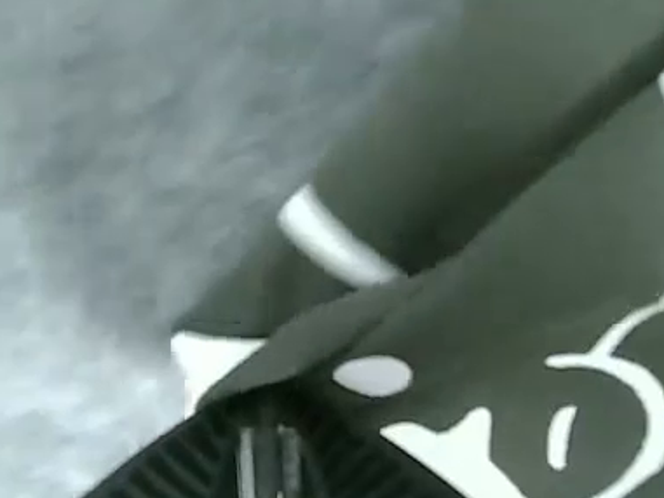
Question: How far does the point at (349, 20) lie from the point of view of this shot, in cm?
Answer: 10.6 centimeters, roughly.

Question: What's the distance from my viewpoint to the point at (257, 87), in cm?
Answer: Estimated at 10.9 centimeters.

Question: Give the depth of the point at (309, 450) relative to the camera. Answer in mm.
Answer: I'd say 113 millimeters.

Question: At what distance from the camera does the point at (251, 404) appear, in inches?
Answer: 4.7 inches or so.

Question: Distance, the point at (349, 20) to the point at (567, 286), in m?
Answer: My estimate is 0.049 meters.

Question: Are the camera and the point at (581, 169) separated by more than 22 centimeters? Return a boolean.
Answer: False

